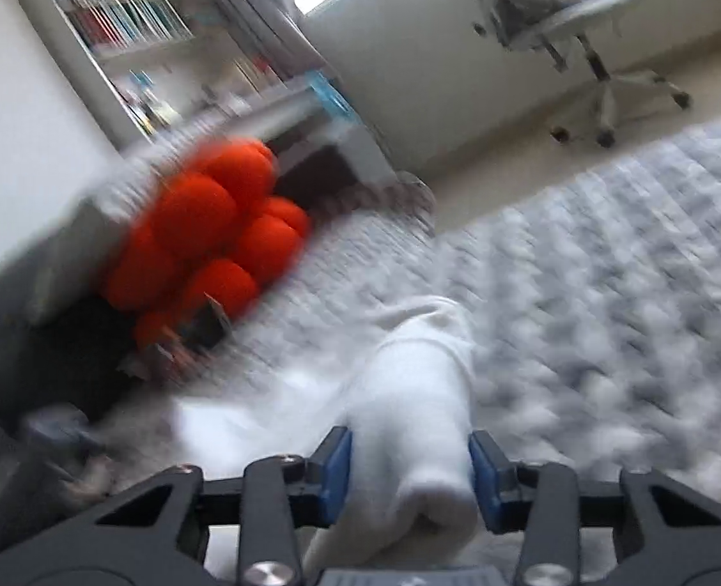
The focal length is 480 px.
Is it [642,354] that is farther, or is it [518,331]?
[518,331]

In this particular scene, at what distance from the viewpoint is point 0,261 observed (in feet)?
3.101

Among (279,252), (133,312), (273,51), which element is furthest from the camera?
(273,51)

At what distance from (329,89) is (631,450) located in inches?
78.15

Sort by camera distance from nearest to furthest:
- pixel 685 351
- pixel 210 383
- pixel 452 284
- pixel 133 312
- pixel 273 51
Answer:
pixel 685 351, pixel 452 284, pixel 210 383, pixel 133 312, pixel 273 51

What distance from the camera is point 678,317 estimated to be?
0.577ft

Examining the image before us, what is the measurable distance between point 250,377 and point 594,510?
1.274ft

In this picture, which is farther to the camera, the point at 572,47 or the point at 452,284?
the point at 572,47

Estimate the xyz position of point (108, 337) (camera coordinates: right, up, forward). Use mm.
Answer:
(-482, -77, 816)

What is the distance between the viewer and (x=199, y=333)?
63.0 cm

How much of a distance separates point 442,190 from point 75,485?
73.40 inches

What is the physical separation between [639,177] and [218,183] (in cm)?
57.1

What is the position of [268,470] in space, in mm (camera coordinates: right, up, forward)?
(-19, -35, 90)

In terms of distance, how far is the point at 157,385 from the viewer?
65.5 centimetres

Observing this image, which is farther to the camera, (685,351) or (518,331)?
(518,331)

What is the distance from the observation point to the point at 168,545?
0.060 meters

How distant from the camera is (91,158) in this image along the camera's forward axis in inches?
51.61

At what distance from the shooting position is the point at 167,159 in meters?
0.726

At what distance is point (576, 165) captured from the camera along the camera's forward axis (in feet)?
4.696

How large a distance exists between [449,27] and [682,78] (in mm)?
1067

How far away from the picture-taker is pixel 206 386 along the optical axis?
0.539 m

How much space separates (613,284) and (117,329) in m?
0.855

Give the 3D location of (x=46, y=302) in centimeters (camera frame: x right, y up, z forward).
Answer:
(-57.6, -0.7, 73.2)
